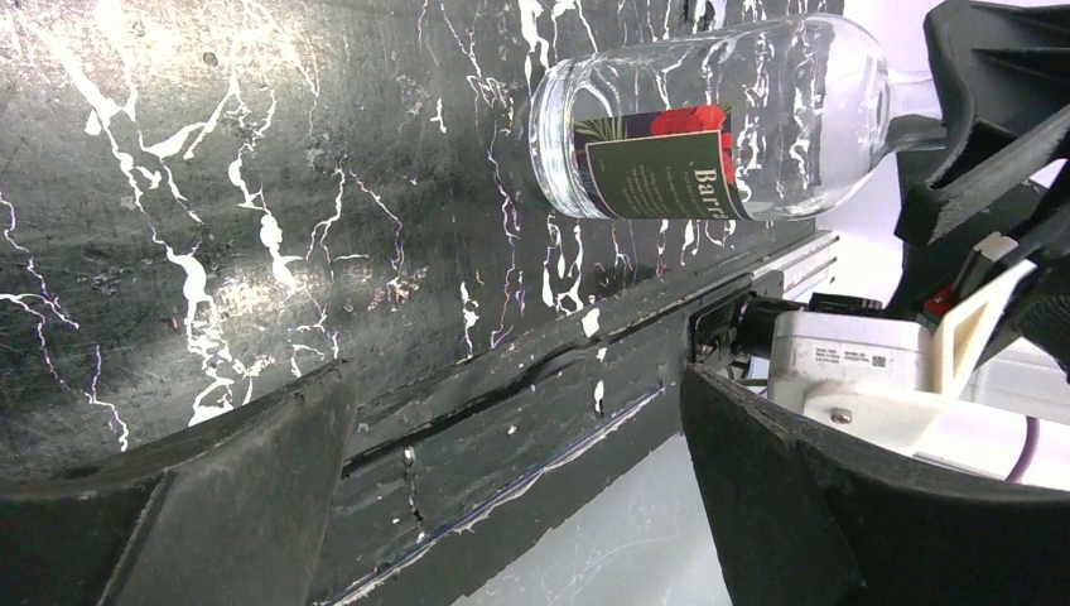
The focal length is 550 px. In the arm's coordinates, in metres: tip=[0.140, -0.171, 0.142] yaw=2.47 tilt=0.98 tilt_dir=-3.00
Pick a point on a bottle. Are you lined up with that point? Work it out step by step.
Bottle: pixel (733, 123)
Going straight down, the gripper lands at: (303, 300)
Gap right in the image ≈ 0.135 m
Gap up in the image ≈ 0.076 m
Image right, in the arm's axes = (cos(yaw), sin(yaw)) = (cos(2.47), sin(2.47)) = (-0.783, 0.622)
Image up, in the arm's axes = (-sin(yaw), cos(yaw)) = (-0.622, -0.783)
Move = gap right × image right + gap up × image up = 0.135 × (-0.783, 0.622) + 0.076 × (-0.622, -0.783) = (-0.153, 0.024) m
Goal = tip + move = (0.140, -0.171) + (-0.153, 0.024) = (-0.013, -0.147) m
Length of the move = √((-0.153)² + 0.024²) = 0.155 m
Lined up (within 0.02 m)? 0.155 ≥ 0.02, so no
